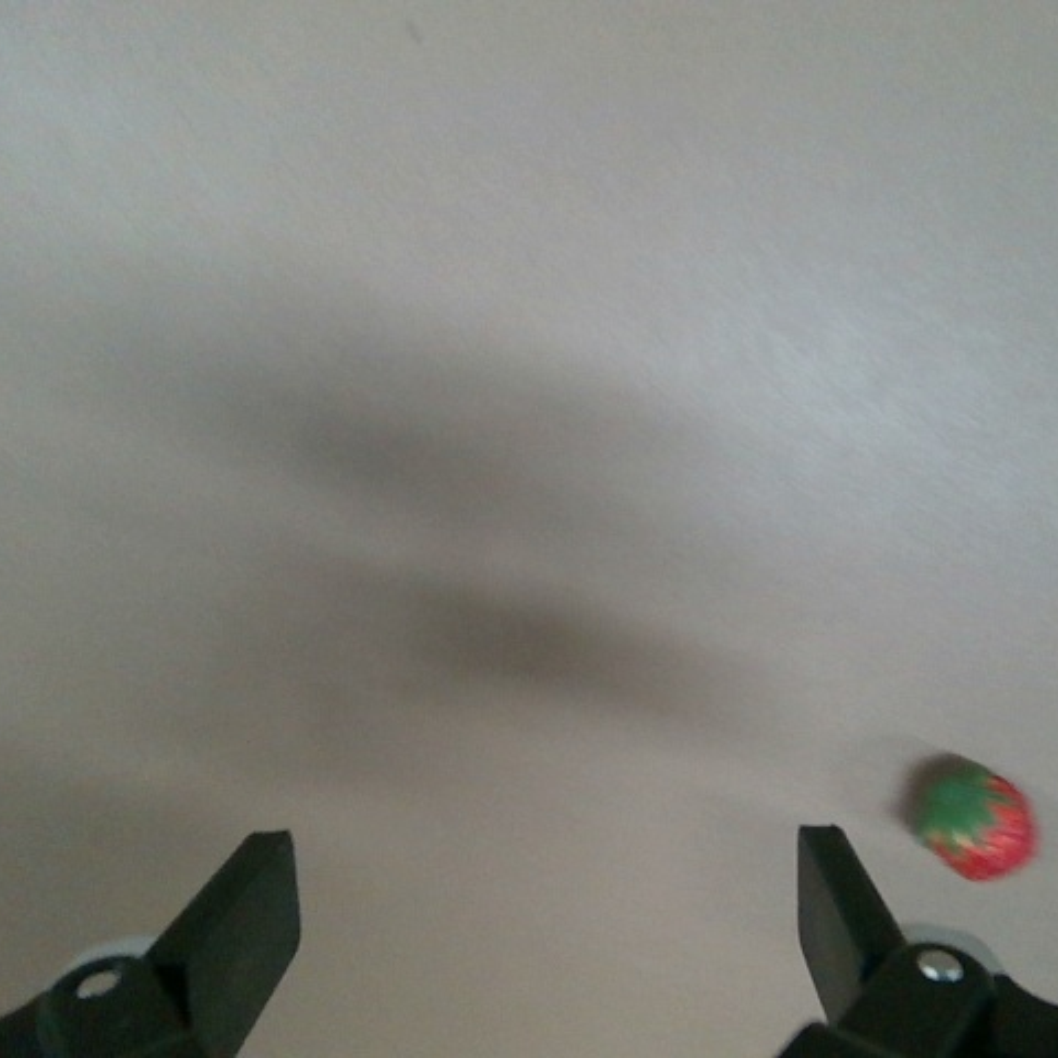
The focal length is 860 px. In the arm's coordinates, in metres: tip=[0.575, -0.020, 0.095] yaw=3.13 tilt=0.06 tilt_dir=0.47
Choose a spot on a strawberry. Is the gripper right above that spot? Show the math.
Strawberry: at (975, 816)
Going straight down, the gripper lands at: (582, 685)
Offset right in the image ≈ 0.111 m
Offset up in the image ≈ -0.032 m
Image right, in the arm's axes = (cos(yaw), sin(yaw)) = (cos(3.13), sin(3.13)) = (-1.000, 0.012)
Image up, in the arm's axes = (-sin(yaw), cos(yaw)) = (-0.012, -1.000)
Move = offset right × image right + offset up × image up = 0.111 × (-1.000, 0.012) + (-0.032) × (-0.012, -1.000) = (-0.111, 0.033) m
Target = tip + move = (0.575, -0.020) + (-0.111, 0.033) = (0.464, 0.013) m
Length of the move = √((-0.111)² + 0.033²) = 0.116 m
Lined up (within 0.02 m)? 0.116 ≥ 0.02, so no
